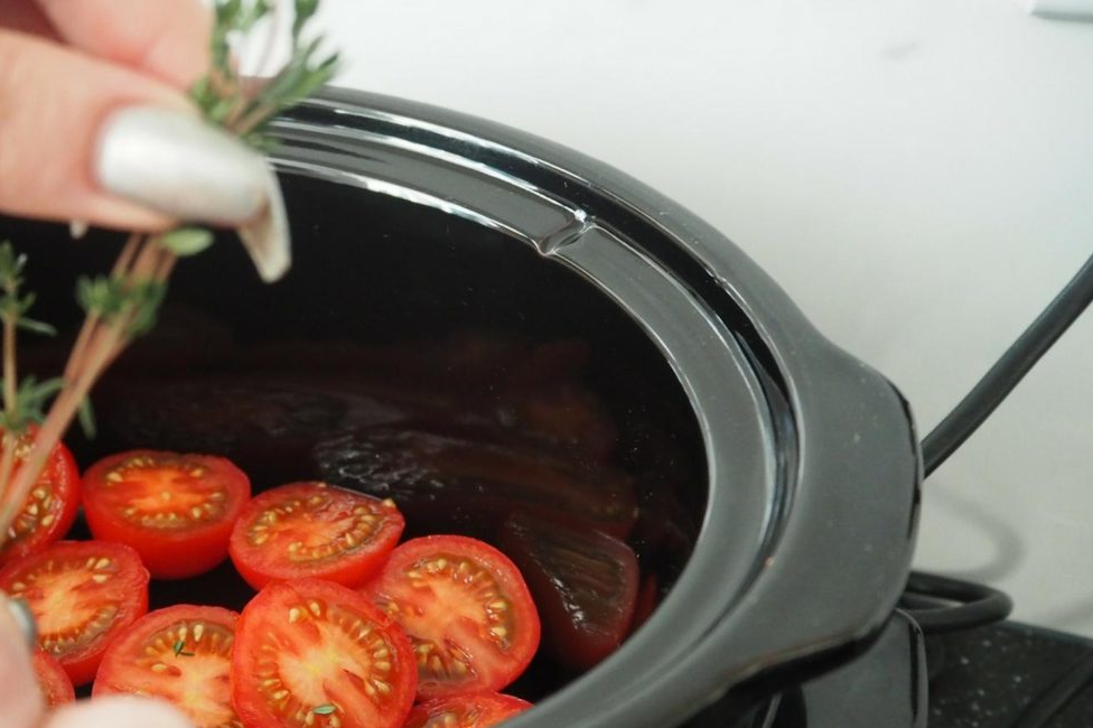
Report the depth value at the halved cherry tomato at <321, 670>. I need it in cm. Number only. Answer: 33.3
